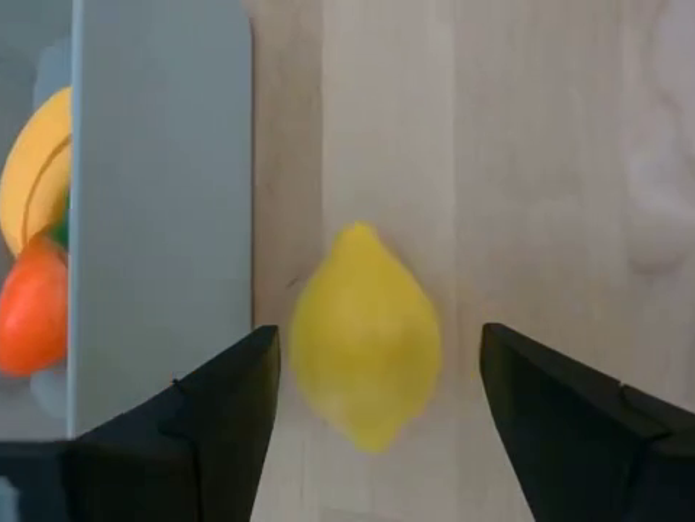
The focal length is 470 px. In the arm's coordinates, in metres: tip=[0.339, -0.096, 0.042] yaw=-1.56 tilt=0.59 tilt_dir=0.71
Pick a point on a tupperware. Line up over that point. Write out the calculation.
Tupperware: at (158, 218)
Going straight down, the gripper lands at: (391, 340)
Offset right in the image ≈ -0.057 m
Offset up in the image ≈ 0.031 m
Image right, in the arm's axes = (cos(yaw), sin(yaw)) = (cos(-1.56), sin(-1.56)) = (0.011, -1.000)
Image up, in the arm's axes = (-sin(yaw), cos(yaw)) = (1.000, 0.011)
Move = offset right × image right + offset up × image up = -0.057 × (0.011, -1.000) + 0.031 × (1.000, 0.011) = (0.030, 0.057) m
Target = tip + move = (0.339, -0.096) + (0.030, 0.057) = (0.369, -0.039) m
Length of the move = √(0.030² + 0.057²) = 0.064 m
Lined up before the move (within 0.02 m)? 0.064 ≥ 0.02, so no
